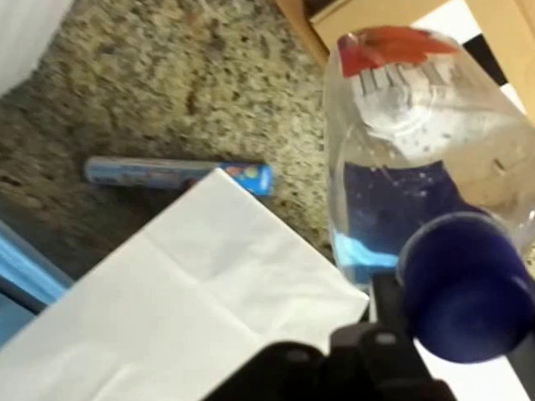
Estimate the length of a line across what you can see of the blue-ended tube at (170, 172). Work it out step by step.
Actual size ≈ 22.9 cm
Edges: (84, 166), (274, 181)
Size in the image = sqrt((274 - 84)^2 + (181 - 166)^2) = 191 px
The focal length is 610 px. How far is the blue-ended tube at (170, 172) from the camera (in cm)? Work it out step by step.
Depth = focal length * actual size / size in the image = 610 * 22.9 / 191 = 73.1 cm
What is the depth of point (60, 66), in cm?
67.6
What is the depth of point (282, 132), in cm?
67.2
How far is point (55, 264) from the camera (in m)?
0.70
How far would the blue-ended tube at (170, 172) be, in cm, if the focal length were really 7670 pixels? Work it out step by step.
Depth = focal length * actual size / size in the image = 7670 * 22.9 / 191 = 919.6 cm
